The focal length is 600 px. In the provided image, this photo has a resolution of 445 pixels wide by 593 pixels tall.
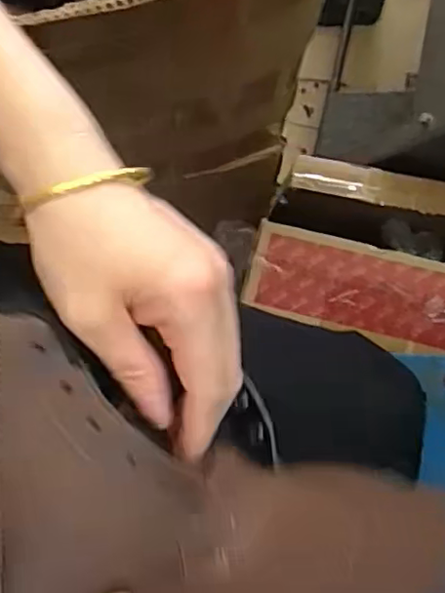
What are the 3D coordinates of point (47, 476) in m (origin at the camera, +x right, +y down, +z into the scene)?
(-0.072, 0.074, 0.242)

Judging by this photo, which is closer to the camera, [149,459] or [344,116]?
[149,459]

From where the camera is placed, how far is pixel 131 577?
242 mm

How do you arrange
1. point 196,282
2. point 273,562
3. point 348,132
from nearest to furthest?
point 196,282 → point 273,562 → point 348,132

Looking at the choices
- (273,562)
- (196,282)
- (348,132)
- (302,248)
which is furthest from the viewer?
(348,132)

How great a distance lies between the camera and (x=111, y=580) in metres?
0.240

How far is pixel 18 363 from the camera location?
9.37 inches

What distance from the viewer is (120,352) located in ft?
0.802

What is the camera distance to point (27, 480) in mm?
241

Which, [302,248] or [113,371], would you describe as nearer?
[113,371]

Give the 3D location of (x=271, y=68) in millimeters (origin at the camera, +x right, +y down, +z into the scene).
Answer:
(41, -192, 518)

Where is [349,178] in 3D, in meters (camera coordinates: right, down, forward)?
(0.151, -0.140, 0.740)

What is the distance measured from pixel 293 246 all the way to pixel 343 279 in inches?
2.84

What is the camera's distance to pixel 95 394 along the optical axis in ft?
0.796

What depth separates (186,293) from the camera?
230mm

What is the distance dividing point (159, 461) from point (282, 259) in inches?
20.04

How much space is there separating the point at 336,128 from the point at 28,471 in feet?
2.892

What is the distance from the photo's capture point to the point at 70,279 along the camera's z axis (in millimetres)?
233

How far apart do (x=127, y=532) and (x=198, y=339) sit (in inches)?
3.40

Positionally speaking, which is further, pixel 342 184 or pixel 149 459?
pixel 342 184

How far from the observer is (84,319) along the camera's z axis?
235 millimetres

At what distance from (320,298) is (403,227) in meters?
0.198

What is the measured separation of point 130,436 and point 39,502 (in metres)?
0.047
